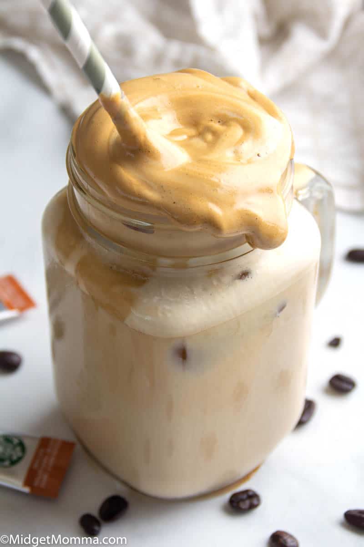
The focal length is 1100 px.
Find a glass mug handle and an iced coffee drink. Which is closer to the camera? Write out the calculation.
Glass mug handle: at (322, 215), depth ≈ 40.9 cm
Iced coffee drink: at (180, 286), depth ≈ 34.5 cm
Depths: 34.5 < 40.9
Closer to the camera: iced coffee drink
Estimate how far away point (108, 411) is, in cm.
38.5
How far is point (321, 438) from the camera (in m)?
0.438
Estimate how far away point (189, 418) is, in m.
0.368
